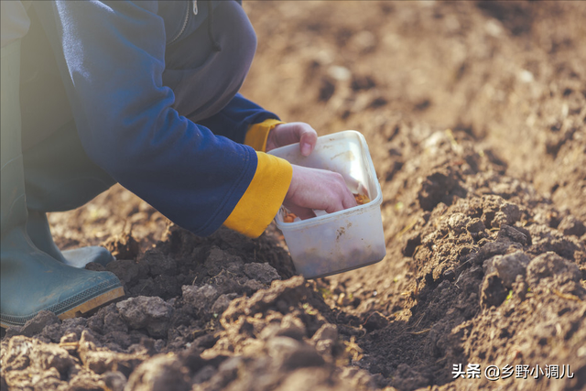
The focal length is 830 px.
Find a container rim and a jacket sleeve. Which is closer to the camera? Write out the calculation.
Container rim: at (345, 211), depth ≈ 110.4 cm
Jacket sleeve: at (238, 119), depth ≈ 136.7 cm
Depths: 110.4 < 136.7
Closer to the camera: container rim
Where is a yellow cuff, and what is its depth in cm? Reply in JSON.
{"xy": [262, 196], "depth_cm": 107.0}
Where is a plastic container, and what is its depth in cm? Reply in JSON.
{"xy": [342, 225], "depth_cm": 112.4}
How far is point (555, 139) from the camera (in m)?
1.622
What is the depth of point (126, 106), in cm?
100.4
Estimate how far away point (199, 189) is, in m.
1.062
